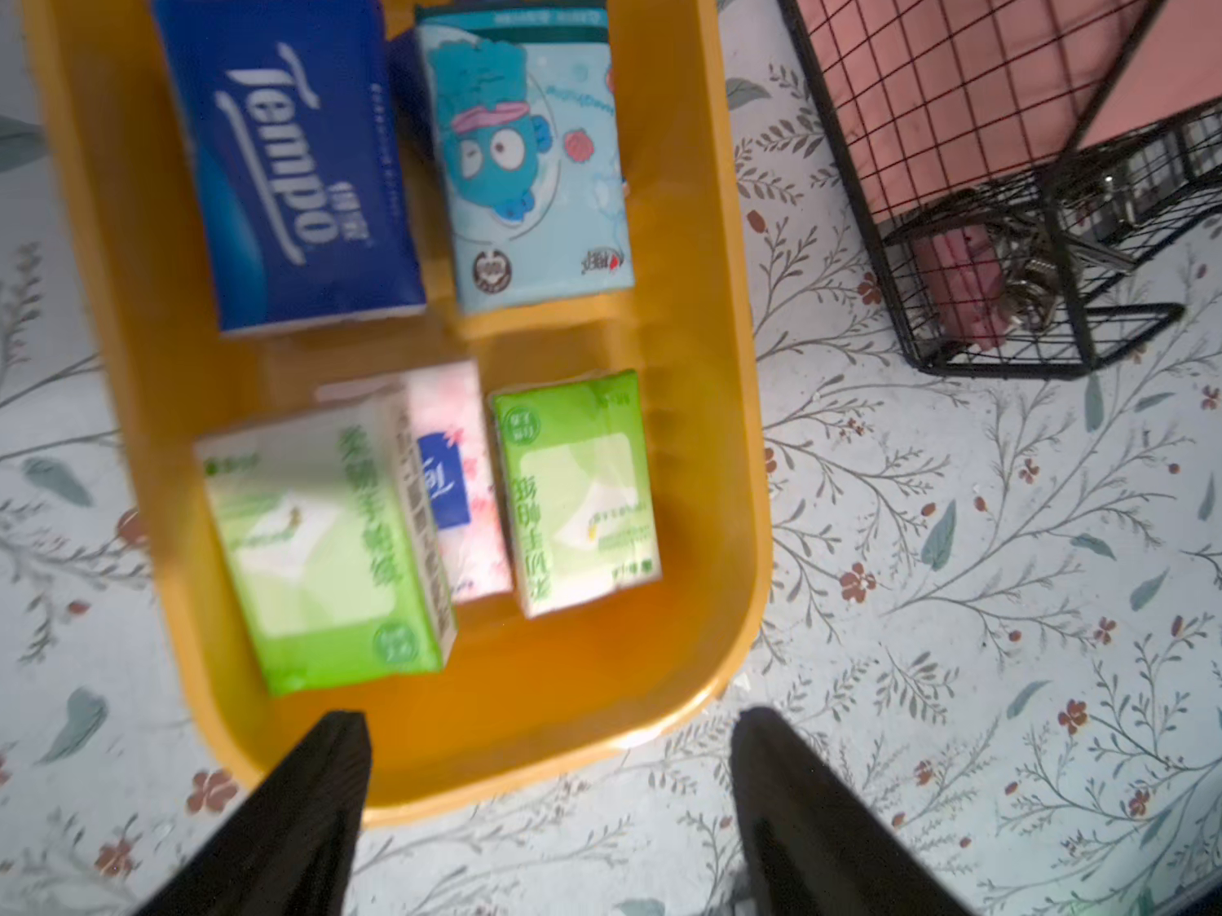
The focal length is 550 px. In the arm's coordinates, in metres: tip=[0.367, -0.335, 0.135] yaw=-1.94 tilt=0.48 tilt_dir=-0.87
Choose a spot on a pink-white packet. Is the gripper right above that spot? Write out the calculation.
Pink-white packet: at (441, 388)
Spot straight below the gripper: (478, 584)
Gap right in the image ≈ -0.011 m
Gap up in the image ≈ 0.058 m
Image right, in the arm's axes = (cos(yaw), sin(yaw)) = (cos(-1.94), sin(-1.94)) = (-0.361, -0.933)
Image up, in the arm's axes = (-sin(yaw), cos(yaw)) = (0.933, -0.361)
Move = gap right * image right + gap up * image up = -0.011 * (-0.361, -0.933) + 0.058 * (0.933, -0.361) = (0.058, -0.011) m
Target = tip + move = (0.367, -0.335) + (0.058, -0.011) = (0.425, -0.346) m
Distance to move = sqrt(0.058^2 + (-0.011)^2) = 0.059 m
Lined up (within 0.02 m)? 0.059 >= 0.02, so no
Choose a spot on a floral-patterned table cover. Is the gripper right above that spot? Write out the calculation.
Floral-patterned table cover: at (1039, 649)
Spot straight below the gripper: (478, 584)
Gap right in the image ≈ 0.295 m
Gap up in the image ≈ -0.066 m
Image right, in the arm's axes = (cos(yaw), sin(yaw)) = (cos(-1.94), sin(-1.94)) = (-0.361, -0.933)
Image up, in the arm's axes = (-sin(yaw), cos(yaw)) = (0.933, -0.361)
Move = gap right * image right + gap up * image up = 0.295 * (-0.361, -0.933) + (-0.066) * (0.933, -0.361) = (-0.168, -0.251) m
Target = tip + move = (0.367, -0.335) + (-0.168, -0.251) = (0.199, -0.586) m
Distance to move = sqrt((-0.168)^2 + (-0.251)^2) = 0.302 m
Lined up (within 0.02 m)? 0.302 >= 0.02, so no
